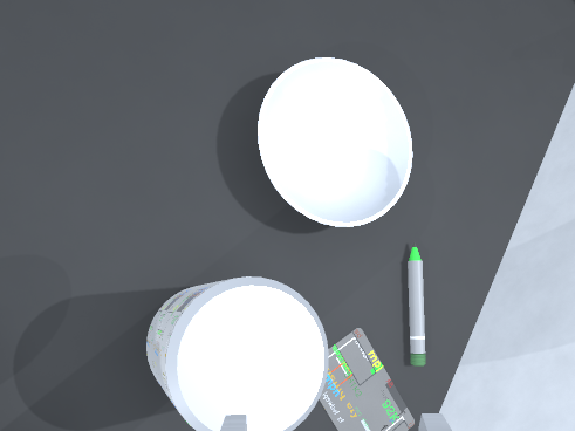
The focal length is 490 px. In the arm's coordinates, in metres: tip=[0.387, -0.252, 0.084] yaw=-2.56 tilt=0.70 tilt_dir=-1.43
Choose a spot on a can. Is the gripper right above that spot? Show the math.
Can: at (240, 356)
Spot straight below the gripper: (221, 364)
Error right in the picture ≈ 0.008 m
Error up in the picture ≈ 0.003 m
Picture right, in the arm's axes = (cos(yaw), sin(yaw)) = (cos(-2.56), sin(-2.56)) = (-0.836, -0.549)
Picture up, in the arm's axes = (-sin(yaw), cos(yaw)) = (0.549, -0.836)
Move = error right · picture right + error up · picture up = 0.008 · (-0.836, -0.549) + 0.003 · (0.549, -0.836) = (-0.005, -0.007) m
Target = tip + move = (0.387, -0.252) + (-0.005, -0.007) = (0.382, -0.259) m
Length of the move = √((-0.005)² + (-0.007)²) = 0.009 m
Lined up (within 0.02 m)? 0.009 < 0.02, so yes
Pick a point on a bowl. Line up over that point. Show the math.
Bowl: at (335, 142)
Spot straight below the gripper: (221, 364)
Error right in the picture ≈ 0.106 m
Error up in the picture ≈ 0.141 m
Picture right, in the arm's axes = (cos(yaw), sin(yaw)) = (cos(-2.56), sin(-2.56)) = (-0.836, -0.549)
Picture up, in the arm's axes = (-sin(yaw), cos(yaw)) = (0.549, -0.836)
Move = error right · picture right + error up · picture up = 0.106 · (-0.836, -0.549) + 0.141 · (0.549, -0.836) = (-0.011, -0.176) m
Target = tip + move = (0.387, -0.252) + (-0.011, -0.176) = (0.376, -0.428) m
Length of the move = √((-0.011)² + (-0.176)²) = 0.176 m
Lined up before the move (within 0.02 m)? 0.176 ≥ 0.02, so no
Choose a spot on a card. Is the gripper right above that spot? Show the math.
Card: at (363, 399)
Spot straight below the gripper: (221, 364)
Error right in the picture ≈ 0.127 m
Error up in the picture ≈ -0.043 m
Picture right, in the arm's axes = (cos(yaw), sin(yaw)) = (cos(-2.56), sin(-2.56)) = (-0.836, -0.549)
Picture up, in the arm's axes = (-sin(yaw), cos(yaw)) = (0.549, -0.836)
Move = error right · picture right + error up · picture up = 0.127 · (-0.836, -0.549) + (-0.043) · (0.549, -0.836) = (-0.130, -0.034) m
Target = tip + move = (0.387, -0.252) + (-0.130, -0.034) = (0.257, -0.286) m
Length of the move = √((-0.130)² + (-0.034)²) = 0.134 m
Lined up (within 0.02 m)? 0.134 ≥ 0.02, so no
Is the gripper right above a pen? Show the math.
Pen: at (416, 308)
Spot straight below the gripper: (221, 364)
Error right in the picture ≈ 0.167 m
Error up in the picture ≈ 0.022 m
Picture right, in the arm's axes = (cos(yaw), sin(yaw)) = (cos(-2.56), sin(-2.56)) = (-0.836, -0.549)
Picture up, in the arm's axes = (-sin(yaw), cos(yaw)) = (0.549, -0.836)
Move = error right · picture right + error up · picture up = 0.167 · (-0.836, -0.549) + 0.022 · (0.549, -0.836) = (-0.128, -0.110) m
Target = tip + move = (0.387, -0.252) + (-0.128, -0.110) = (0.259, -0.362) m
Length of the move = √((-0.128)² + (-0.110)²) = 0.169 m
Lined up (within 0.02 m)? 0.169 ≥ 0.02, so no
